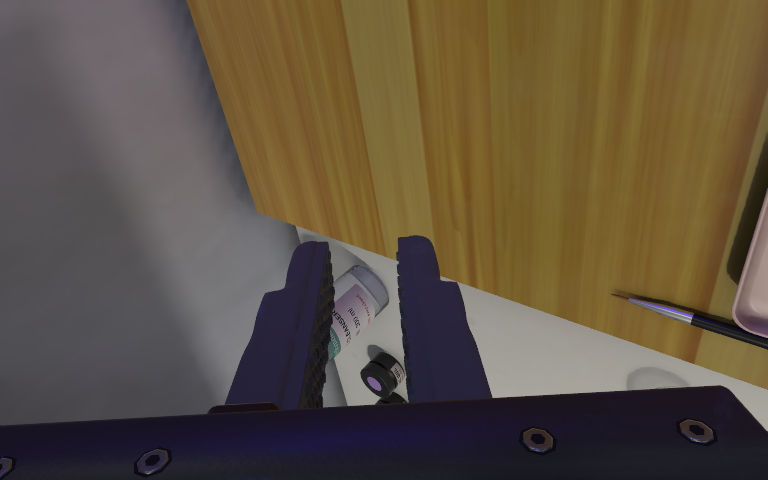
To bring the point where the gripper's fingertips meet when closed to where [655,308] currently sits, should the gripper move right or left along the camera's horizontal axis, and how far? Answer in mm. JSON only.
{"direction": "right", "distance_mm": 168}

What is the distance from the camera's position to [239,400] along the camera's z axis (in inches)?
3.78

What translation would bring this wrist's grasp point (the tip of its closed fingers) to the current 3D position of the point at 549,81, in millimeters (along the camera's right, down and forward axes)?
(96, -95, 121)

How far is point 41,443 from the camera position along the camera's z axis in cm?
7.2

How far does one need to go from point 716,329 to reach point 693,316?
13 mm

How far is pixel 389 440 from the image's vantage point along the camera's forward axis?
6.9 centimetres

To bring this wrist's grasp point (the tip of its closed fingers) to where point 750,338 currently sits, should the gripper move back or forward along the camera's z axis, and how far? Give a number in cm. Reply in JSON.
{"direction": "forward", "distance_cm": 11.9}

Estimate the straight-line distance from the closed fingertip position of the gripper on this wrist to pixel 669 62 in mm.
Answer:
185

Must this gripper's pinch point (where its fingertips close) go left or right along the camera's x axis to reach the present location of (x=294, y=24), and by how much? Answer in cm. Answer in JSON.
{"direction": "left", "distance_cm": 6.0}

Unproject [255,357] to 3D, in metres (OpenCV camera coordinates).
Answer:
(-0.026, 0.024, 0.107)

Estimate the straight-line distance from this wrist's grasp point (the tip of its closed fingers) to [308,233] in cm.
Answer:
46.4

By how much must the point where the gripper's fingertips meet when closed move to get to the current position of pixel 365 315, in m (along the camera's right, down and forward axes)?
(-0.014, 0.071, 0.386)

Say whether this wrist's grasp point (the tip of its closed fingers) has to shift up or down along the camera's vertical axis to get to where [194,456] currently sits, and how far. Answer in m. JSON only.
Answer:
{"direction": "down", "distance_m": 0.020}

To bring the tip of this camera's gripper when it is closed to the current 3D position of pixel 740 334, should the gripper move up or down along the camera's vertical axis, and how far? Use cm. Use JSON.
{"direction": "down", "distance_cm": 4.3}

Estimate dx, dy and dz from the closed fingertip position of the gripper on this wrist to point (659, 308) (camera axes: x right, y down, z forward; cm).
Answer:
(16.9, 3.2, 14.6)

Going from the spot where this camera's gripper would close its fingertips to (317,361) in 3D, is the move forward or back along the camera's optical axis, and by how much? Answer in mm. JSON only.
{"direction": "back", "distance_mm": 43}

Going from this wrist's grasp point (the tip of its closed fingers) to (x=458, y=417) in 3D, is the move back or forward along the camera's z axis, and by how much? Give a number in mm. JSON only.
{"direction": "back", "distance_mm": 91}

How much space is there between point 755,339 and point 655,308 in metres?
0.050

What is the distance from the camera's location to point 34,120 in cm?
40.1
